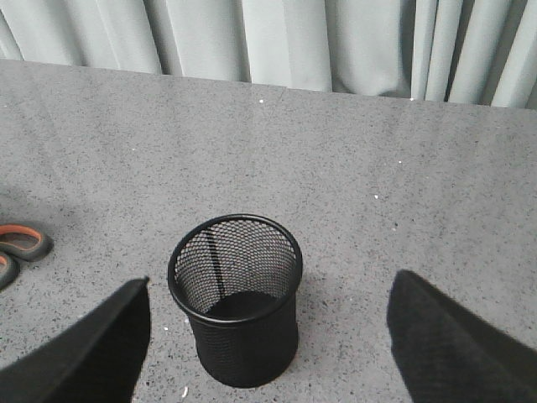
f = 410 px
(1) What's the along-axis gap between the gripper tips and the scissors at (23, 243) (centimetres)? Answer in JSON.
Solution: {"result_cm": 27.8}
(2) Operator question: is the scissors at (23, 243) on the right of the gripper? Answer in JSON.
Solution: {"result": false}
